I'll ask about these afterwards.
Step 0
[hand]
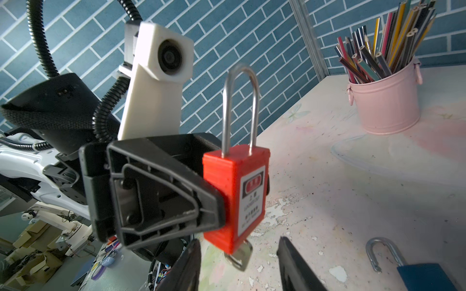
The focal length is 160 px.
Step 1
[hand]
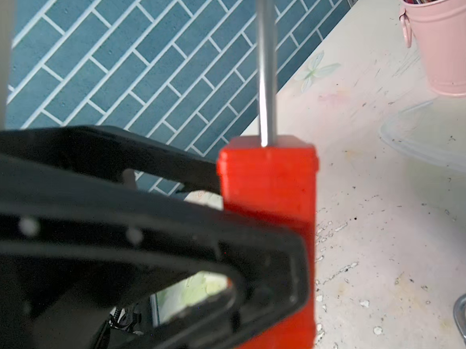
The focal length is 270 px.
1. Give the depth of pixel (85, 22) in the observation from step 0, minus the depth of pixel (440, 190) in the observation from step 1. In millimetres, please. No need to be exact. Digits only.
232
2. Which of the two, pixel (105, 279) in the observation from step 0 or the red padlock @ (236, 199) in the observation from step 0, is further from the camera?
pixel (105, 279) in the observation from step 0
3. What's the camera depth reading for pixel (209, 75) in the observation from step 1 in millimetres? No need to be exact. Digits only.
604
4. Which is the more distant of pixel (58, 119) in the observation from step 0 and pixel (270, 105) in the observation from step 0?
pixel (270, 105) in the observation from step 0
